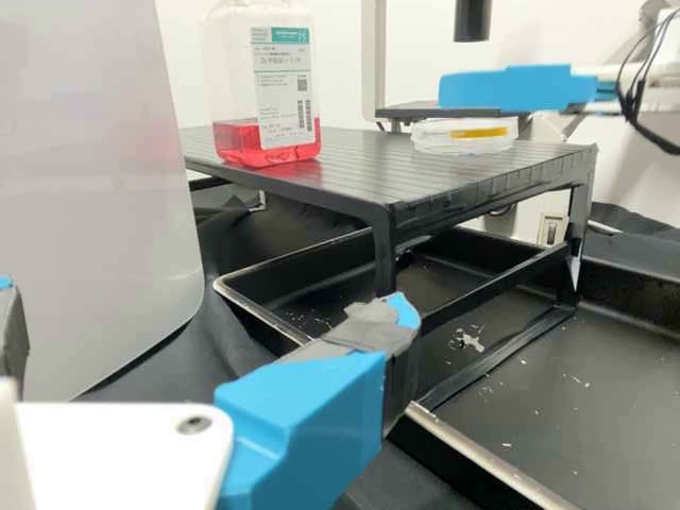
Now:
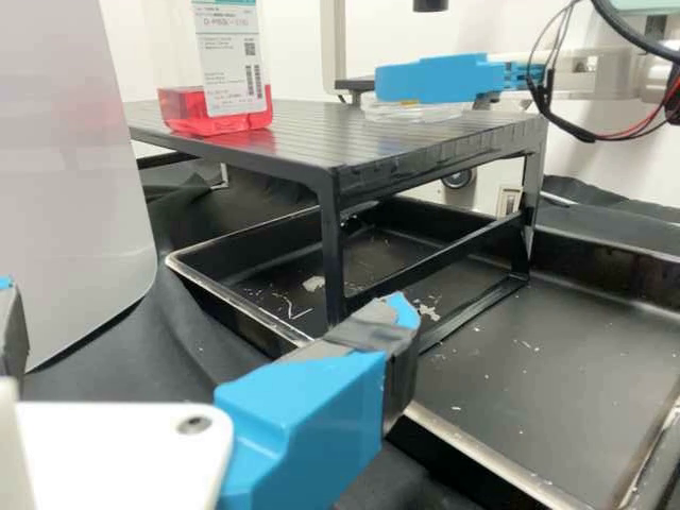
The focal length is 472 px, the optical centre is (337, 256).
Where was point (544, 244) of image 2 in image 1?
[592, 275]
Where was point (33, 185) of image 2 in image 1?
[98, 214]
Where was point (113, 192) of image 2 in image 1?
[168, 220]
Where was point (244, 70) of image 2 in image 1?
[296, 105]
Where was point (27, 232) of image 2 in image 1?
[91, 258]
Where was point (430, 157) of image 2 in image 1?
[482, 192]
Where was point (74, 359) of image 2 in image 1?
[128, 380]
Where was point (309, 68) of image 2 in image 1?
[346, 94]
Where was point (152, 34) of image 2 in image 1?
[210, 71]
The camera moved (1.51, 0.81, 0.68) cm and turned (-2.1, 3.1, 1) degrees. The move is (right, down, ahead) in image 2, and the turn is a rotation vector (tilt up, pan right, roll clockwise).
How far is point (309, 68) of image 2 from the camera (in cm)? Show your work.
Match in image 1: (346, 94)
Lens distortion: small
With the camera's turn undone = (346, 94) rotated by (2.1, -3.1, -1) degrees = (317, 74)
Parallax in x = 317 - 309 = 8 px, too small to triangulate
Estimated depth ~ 95.7 cm
